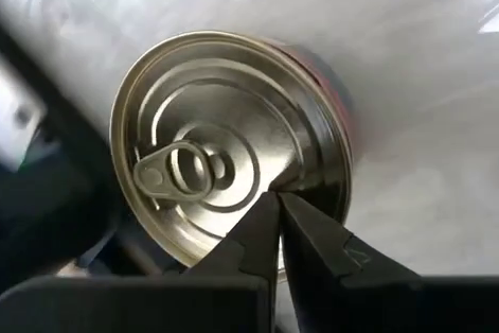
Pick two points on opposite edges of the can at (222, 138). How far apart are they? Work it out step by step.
Real size ≈ 9.4 cm
Opposite edges: (116, 170), (346, 103)
Apparent size = √((346 - 116)² + (170 - 103)²) = 240 px
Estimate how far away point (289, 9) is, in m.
0.127
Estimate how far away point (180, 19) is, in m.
0.146
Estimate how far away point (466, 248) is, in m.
0.131
